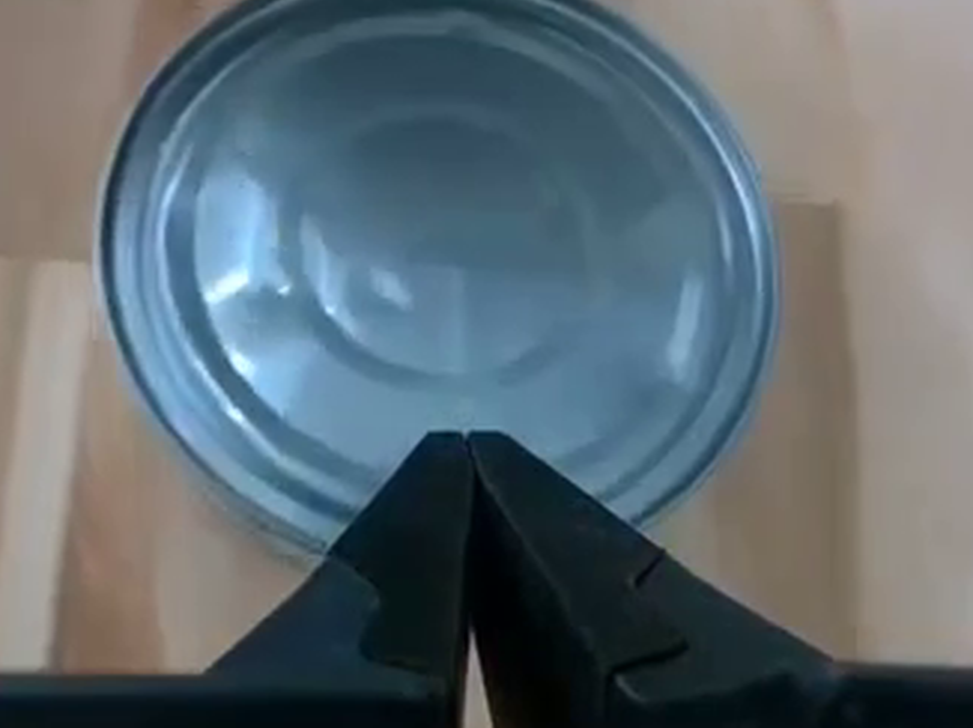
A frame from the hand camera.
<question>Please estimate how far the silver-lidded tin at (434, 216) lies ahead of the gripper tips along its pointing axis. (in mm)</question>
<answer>20mm</answer>
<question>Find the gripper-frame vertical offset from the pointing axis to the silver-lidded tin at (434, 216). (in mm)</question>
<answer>26mm up</answer>
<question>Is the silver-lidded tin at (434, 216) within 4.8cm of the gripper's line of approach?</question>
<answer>yes</answer>
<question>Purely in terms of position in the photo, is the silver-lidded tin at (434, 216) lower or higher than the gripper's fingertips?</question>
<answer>higher</answer>
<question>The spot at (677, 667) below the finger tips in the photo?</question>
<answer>yes</answer>
